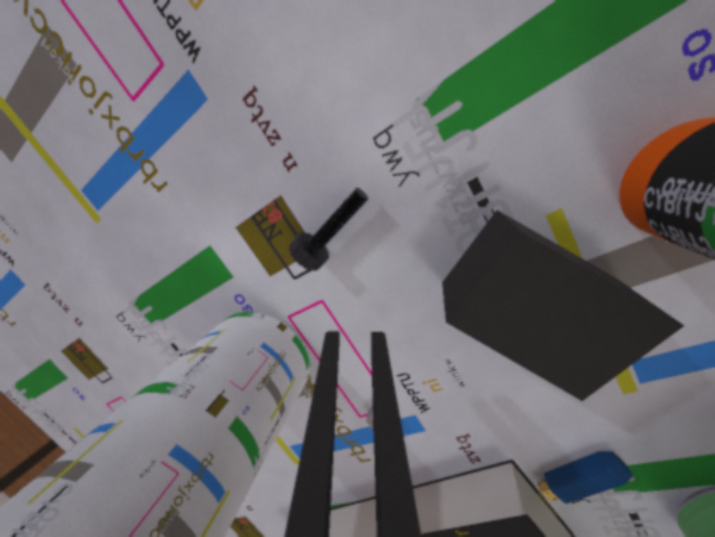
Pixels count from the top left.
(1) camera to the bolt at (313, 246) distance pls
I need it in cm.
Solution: Roughly 13.9 centimeters.
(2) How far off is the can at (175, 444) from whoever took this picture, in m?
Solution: Roughly 0.101 meters.
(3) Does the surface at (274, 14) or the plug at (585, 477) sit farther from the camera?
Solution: The plug at (585, 477).
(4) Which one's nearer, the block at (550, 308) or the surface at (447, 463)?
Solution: The block at (550, 308).
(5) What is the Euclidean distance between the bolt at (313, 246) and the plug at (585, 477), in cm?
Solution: Roughly 19.1 centimeters.
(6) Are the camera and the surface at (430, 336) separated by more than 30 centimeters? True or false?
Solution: False.
